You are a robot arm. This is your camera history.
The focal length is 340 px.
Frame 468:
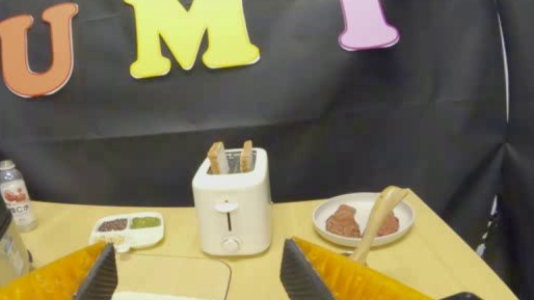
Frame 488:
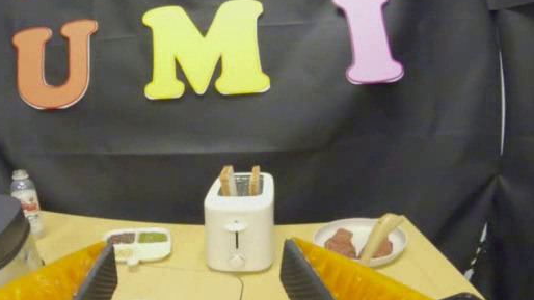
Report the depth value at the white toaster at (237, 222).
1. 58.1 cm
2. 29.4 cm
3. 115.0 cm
1
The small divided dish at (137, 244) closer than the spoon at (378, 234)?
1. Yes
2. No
2
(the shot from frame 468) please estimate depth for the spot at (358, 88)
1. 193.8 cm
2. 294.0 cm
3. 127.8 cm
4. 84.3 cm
4
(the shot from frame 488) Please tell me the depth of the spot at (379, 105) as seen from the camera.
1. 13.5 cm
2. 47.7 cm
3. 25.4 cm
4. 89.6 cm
4
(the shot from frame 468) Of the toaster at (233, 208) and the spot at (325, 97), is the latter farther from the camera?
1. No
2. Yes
2
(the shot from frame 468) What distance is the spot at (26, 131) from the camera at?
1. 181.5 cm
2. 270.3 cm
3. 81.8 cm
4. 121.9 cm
3
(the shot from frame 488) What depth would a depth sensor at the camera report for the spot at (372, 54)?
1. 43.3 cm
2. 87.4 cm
2
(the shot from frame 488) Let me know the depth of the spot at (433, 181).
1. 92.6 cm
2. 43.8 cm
1
